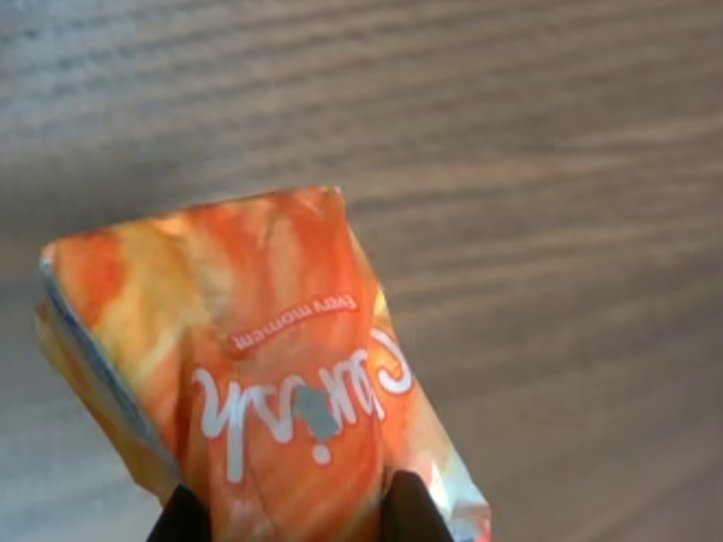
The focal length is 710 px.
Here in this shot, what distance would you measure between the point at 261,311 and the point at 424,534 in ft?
0.11

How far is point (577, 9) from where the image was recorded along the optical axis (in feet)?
0.75

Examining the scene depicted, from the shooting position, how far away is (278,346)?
8.9 cm

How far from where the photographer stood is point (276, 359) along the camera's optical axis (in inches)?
3.45

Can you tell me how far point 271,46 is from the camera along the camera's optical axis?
178 millimetres

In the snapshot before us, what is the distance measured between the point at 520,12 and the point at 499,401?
0.13 meters

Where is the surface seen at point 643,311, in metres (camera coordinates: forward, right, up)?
(0.289, 0.108, -0.016)

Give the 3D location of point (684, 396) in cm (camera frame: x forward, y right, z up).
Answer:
(32.1, 13.7, -5.4)

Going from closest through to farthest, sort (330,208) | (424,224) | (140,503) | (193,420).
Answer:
(193,420), (330,208), (140,503), (424,224)

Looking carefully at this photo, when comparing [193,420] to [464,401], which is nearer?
[193,420]

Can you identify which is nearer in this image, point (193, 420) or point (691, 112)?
point (193, 420)

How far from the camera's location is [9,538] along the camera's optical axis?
0.17 metres

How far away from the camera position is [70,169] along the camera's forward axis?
158 millimetres

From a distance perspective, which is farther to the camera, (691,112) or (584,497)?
(584,497)

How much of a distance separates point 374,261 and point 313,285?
4.60 inches

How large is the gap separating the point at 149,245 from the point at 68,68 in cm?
8.2

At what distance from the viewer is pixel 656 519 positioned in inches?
13.24

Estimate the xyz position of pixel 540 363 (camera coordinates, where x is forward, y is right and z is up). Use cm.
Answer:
(26.5, 6.3, -3.3)

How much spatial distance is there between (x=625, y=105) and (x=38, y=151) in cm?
19.3

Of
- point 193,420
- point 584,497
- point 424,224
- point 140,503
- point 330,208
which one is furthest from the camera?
point 584,497

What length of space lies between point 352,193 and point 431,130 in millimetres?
31

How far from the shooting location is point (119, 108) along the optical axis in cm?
16.0

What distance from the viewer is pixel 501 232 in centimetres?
23.7
